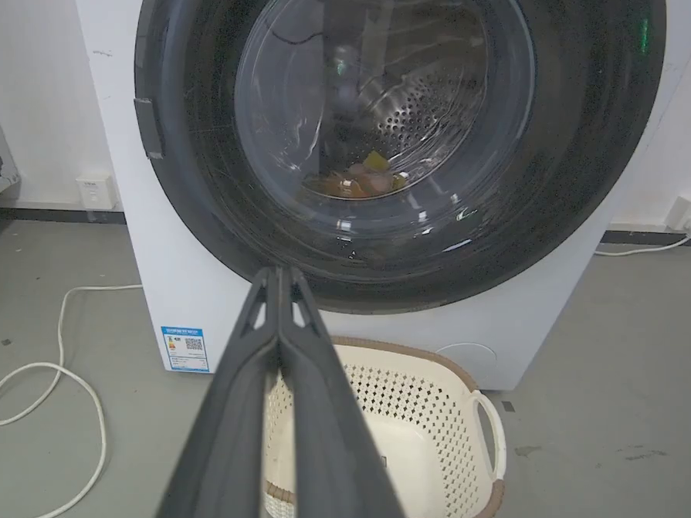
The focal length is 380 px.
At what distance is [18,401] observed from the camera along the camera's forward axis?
582 millimetres

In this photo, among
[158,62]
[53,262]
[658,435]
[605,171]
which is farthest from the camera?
[53,262]

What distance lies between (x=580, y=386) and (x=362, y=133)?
64.6cm

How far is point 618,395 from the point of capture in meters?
0.76

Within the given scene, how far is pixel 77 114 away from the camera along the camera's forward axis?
0.90m

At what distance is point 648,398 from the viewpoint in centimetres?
75.6

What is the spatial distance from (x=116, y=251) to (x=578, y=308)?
117.6cm

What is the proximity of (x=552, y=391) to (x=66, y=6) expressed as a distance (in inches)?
51.47

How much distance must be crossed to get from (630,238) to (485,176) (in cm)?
96.9

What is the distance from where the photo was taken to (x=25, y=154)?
0.94 m

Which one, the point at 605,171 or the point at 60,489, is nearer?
the point at 605,171

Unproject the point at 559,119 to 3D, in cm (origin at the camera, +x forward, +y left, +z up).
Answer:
(39.8, -20.8, 13.7)

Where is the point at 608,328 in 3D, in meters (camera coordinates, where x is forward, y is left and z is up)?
(0.905, -0.571, -0.152)

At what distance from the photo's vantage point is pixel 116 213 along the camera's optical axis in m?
1.06

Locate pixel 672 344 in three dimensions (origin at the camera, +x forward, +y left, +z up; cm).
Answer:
(87.8, -68.5, -18.1)

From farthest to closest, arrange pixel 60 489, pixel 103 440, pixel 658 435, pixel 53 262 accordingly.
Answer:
pixel 53 262 → pixel 658 435 → pixel 103 440 → pixel 60 489

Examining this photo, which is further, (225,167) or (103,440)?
(103,440)

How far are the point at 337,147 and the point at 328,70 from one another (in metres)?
0.09

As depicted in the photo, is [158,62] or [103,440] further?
[103,440]

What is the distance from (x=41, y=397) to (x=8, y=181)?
0.73 m

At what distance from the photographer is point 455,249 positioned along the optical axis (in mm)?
472

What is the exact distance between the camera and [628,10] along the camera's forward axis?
338mm

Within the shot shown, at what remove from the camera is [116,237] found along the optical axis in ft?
3.37
